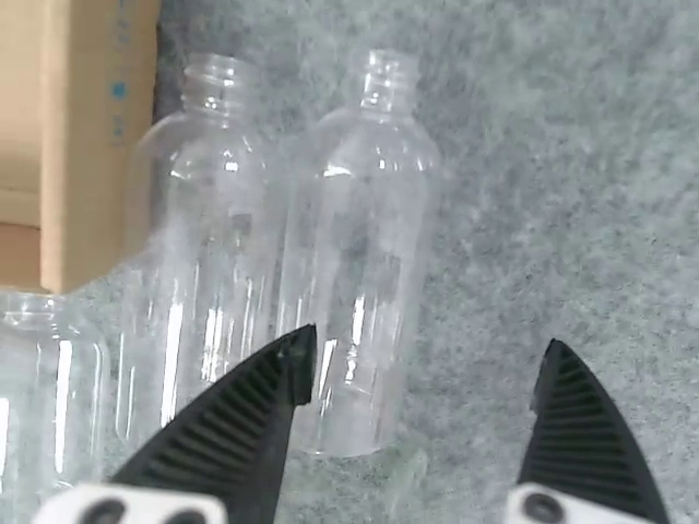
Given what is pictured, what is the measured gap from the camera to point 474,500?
7.82 inches

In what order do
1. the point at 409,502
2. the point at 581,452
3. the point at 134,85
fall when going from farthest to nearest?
the point at 409,502 > the point at 134,85 > the point at 581,452

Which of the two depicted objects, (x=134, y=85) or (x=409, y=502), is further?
(x=409, y=502)

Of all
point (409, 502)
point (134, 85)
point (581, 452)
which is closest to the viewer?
point (581, 452)

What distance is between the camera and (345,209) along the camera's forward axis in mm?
165

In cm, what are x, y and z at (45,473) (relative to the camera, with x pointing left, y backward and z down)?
(12.0, -18.8, 8.0)

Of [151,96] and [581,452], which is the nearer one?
[581,452]

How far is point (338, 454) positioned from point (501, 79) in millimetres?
146

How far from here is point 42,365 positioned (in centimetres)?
17.6

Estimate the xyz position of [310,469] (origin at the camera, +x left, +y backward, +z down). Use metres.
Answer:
(0.018, -0.191, 0.080)

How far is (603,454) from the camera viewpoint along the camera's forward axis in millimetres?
87

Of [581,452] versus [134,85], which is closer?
[581,452]

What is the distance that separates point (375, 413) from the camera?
18.6cm

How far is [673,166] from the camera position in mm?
167

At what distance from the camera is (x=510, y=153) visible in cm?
16.3

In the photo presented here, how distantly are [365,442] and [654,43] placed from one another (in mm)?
170

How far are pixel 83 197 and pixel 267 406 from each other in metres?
0.065

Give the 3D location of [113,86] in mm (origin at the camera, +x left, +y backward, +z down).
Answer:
(61, -123, -44)

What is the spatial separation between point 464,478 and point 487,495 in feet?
0.041

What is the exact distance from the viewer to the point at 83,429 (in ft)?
0.601

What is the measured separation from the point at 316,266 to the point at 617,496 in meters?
0.113

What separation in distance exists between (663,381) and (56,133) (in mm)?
210

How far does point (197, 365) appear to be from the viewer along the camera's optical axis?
0.177m
